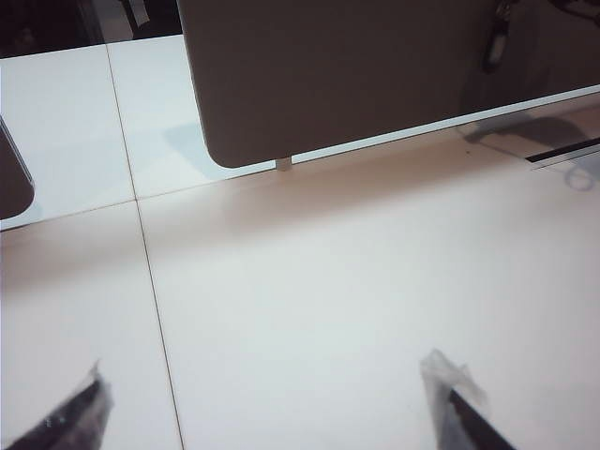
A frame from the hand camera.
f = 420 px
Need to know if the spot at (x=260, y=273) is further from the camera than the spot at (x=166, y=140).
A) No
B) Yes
A)
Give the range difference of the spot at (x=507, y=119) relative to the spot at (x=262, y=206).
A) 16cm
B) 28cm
A)
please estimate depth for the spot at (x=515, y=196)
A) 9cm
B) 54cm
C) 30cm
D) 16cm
B)
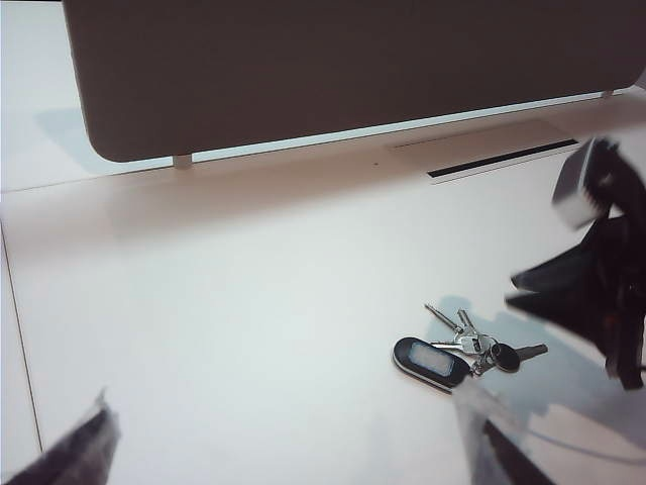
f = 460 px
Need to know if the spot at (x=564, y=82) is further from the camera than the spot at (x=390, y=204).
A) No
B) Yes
B)
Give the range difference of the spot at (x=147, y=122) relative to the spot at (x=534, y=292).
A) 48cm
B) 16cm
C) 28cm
B)
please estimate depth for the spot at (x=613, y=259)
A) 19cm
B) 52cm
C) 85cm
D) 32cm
D)
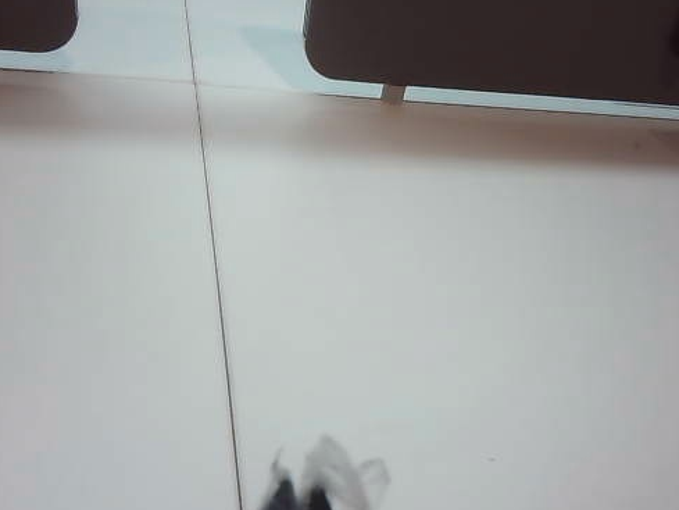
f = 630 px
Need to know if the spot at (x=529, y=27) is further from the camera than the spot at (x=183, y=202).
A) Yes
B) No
A)
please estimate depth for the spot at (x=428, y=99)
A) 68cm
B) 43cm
A)
